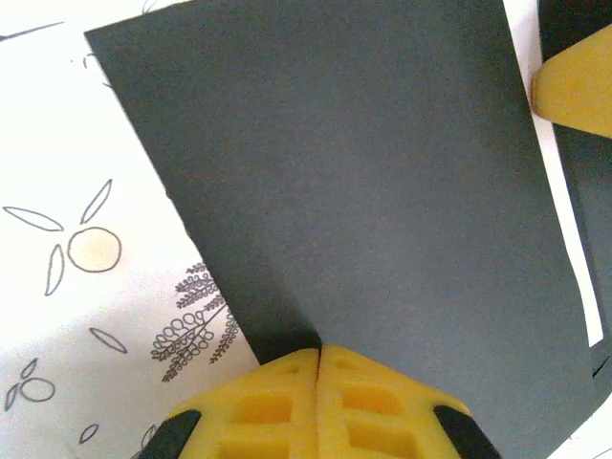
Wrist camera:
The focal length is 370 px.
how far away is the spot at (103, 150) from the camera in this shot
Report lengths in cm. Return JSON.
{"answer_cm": 7.1}
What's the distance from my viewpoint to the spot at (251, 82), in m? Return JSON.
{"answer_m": 0.080}
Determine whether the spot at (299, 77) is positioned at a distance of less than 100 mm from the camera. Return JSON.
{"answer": true}
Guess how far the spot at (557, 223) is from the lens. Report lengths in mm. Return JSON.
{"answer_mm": 126}
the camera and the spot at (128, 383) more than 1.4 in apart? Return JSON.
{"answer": true}
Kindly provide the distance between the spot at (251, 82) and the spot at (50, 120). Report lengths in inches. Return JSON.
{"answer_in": 1.5}
